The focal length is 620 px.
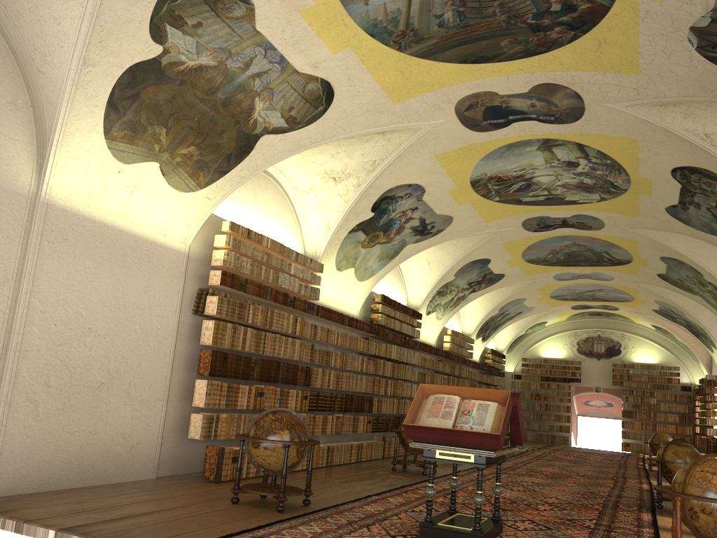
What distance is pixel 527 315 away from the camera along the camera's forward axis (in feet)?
109

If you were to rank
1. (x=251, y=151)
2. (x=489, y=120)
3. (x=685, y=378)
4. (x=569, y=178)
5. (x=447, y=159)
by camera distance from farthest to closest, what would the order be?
(x=685, y=378) → (x=569, y=178) → (x=447, y=159) → (x=489, y=120) → (x=251, y=151)

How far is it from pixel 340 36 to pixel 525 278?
18.3 meters

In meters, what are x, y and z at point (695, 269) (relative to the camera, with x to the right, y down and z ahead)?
(10.39, -0.37, 19.12)

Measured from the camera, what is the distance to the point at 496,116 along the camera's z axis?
12.5 m

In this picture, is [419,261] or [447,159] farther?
[419,261]

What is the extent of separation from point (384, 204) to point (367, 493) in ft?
23.7

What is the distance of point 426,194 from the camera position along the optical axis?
15891mm

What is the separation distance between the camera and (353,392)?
729 inches

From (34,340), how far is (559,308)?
29.2 metres

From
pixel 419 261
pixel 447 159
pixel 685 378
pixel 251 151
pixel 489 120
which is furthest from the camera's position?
pixel 685 378

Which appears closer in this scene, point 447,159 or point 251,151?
point 251,151

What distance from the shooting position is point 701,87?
31.4 ft

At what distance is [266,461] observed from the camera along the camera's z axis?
30.0 feet

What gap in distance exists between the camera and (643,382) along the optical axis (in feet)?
115

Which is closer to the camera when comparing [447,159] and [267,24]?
[267,24]

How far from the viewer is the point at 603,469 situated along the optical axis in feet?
68.5

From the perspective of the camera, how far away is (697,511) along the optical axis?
22.5 feet

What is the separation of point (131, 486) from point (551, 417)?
30.3 meters

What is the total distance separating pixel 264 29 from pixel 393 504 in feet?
25.4

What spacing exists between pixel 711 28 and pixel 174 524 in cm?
932

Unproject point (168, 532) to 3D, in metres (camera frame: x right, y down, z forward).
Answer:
(-2.18, 2.88, 7.13)

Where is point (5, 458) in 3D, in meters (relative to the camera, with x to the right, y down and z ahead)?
(-4.69, 2.36, 8.26)
